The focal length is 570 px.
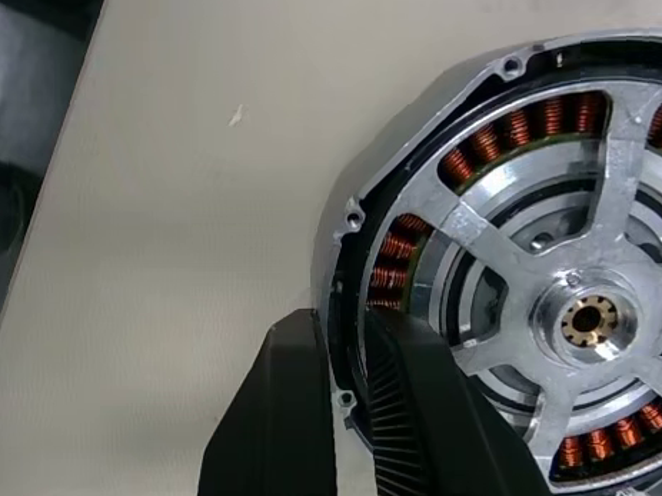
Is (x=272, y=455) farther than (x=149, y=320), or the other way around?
(x=149, y=320)

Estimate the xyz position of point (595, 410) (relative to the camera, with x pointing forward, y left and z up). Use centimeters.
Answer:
(11.9, -5.4, -3.3)

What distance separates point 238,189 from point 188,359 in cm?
3.9

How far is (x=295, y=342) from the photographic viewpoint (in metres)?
0.08

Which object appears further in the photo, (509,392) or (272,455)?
(509,392)

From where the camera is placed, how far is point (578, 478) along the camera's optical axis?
0.412ft

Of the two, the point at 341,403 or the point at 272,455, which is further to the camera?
the point at 341,403

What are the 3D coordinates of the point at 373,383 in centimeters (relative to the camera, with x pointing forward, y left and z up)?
(9.0, -0.7, -2.2)

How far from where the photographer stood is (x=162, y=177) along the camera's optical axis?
4.37 inches

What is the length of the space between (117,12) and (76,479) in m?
0.10

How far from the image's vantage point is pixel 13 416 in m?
0.12

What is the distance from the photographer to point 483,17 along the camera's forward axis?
12.8 cm

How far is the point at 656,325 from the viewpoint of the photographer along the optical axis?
113 mm

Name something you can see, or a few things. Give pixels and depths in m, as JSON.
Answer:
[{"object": "spoked rotor", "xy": [579, 320], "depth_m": 0.112}]

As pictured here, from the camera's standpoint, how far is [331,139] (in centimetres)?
12.0

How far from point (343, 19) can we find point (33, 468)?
11.9cm

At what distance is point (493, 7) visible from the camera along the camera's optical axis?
128mm

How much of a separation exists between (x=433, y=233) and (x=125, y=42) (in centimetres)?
7.0
